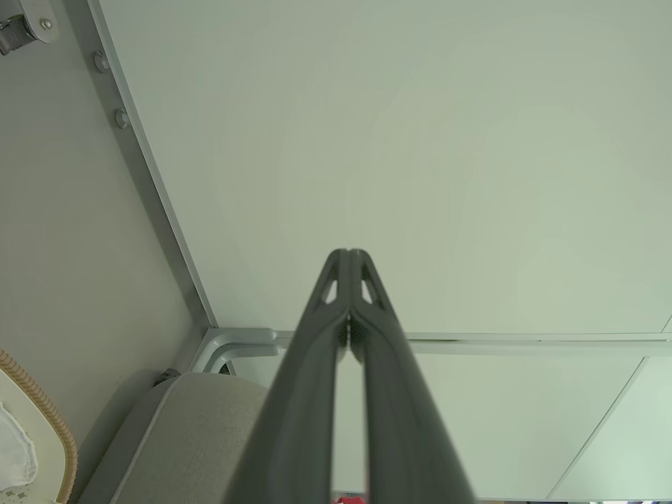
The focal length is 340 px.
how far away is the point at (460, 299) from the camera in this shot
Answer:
78.1cm
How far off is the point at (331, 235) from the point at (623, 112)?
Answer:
52.9cm
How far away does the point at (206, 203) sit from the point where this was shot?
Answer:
68.0cm
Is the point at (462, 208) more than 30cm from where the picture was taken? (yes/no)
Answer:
yes
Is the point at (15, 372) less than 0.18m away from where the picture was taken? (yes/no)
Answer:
no
